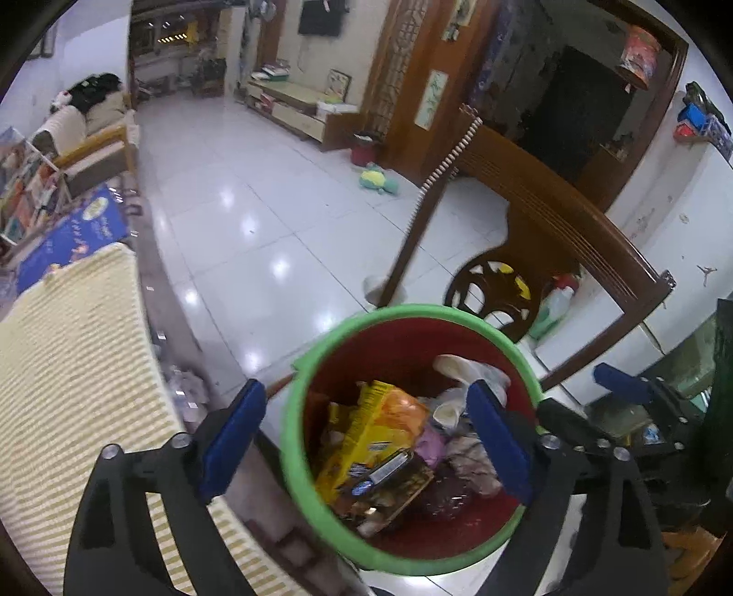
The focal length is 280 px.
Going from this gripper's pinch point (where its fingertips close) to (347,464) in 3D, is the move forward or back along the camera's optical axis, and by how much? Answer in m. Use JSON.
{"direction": "forward", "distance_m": 0.092}

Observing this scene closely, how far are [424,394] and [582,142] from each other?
3.542m

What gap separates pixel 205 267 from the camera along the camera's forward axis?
1192mm

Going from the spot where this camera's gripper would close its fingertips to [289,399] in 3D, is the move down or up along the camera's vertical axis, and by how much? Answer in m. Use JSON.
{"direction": "down", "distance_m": 0.031}

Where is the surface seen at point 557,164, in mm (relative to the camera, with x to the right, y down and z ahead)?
(2245, -1703, 2430)

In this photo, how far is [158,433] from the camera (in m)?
0.182

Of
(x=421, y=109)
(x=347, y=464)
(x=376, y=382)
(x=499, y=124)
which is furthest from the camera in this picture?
(x=499, y=124)

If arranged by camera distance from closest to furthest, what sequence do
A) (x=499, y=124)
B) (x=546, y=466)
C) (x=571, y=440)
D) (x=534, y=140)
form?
1. (x=546, y=466)
2. (x=571, y=440)
3. (x=499, y=124)
4. (x=534, y=140)

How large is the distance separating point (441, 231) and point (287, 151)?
1.418m

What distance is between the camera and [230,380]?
3.072 ft

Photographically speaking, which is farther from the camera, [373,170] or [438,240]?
[373,170]

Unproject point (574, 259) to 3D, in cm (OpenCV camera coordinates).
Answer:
(30.3, -7.3, 32.4)

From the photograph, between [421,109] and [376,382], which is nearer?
[376,382]

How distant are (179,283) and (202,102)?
11.874ft

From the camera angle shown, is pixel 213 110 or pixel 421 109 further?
pixel 213 110

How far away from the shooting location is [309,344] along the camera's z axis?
1105mm

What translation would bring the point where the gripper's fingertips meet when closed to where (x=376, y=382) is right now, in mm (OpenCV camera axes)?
(9, 34, 130)

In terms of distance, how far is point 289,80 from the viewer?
240.3 cm

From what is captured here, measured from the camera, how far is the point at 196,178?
159.9 cm

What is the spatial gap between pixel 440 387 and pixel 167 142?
3.090 meters

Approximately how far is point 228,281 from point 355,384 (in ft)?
3.547

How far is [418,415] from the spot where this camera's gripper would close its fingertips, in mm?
143

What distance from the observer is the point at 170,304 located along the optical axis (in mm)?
281

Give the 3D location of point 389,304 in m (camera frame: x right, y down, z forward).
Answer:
(0.046, -0.009, 0.572)

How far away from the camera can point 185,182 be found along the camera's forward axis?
155.4 centimetres

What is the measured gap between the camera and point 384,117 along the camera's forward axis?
1880 mm

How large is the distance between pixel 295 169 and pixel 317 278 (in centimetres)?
109.6
